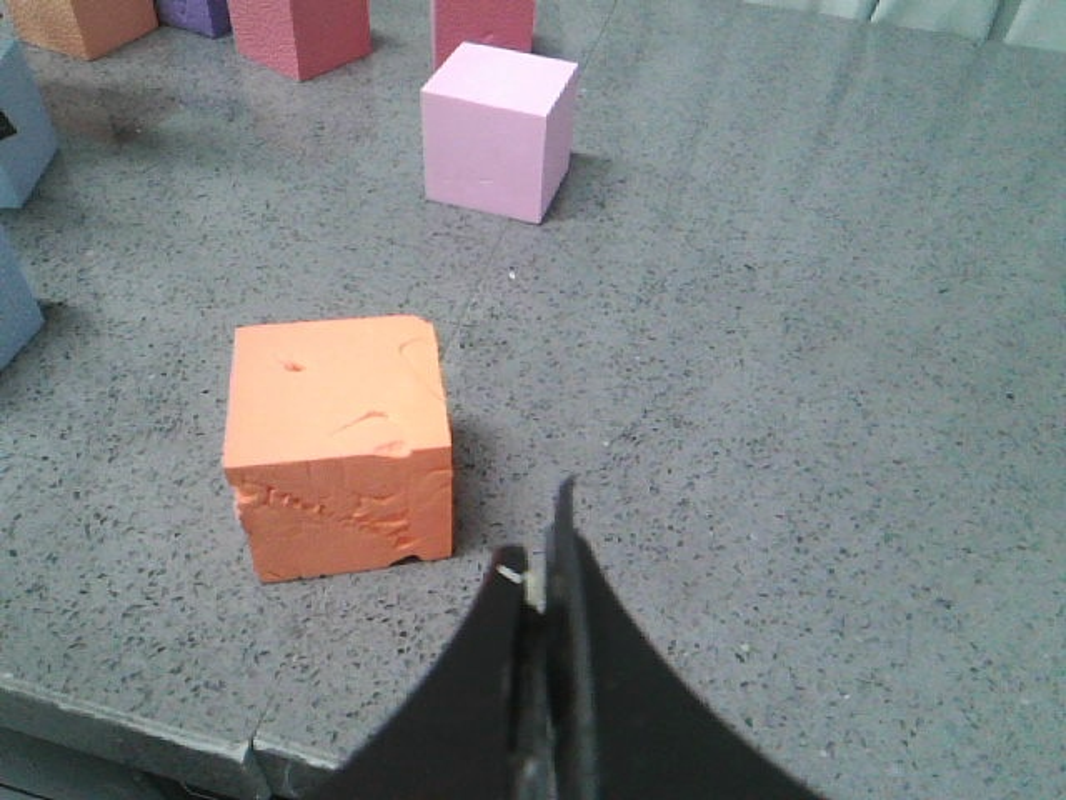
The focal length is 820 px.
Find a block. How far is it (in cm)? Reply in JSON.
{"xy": [338, 434], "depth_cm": 23.6}
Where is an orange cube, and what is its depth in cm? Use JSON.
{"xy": [87, 29], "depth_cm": 50.8}
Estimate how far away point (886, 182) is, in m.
0.476
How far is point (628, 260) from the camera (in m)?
0.405
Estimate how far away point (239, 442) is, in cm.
23.1
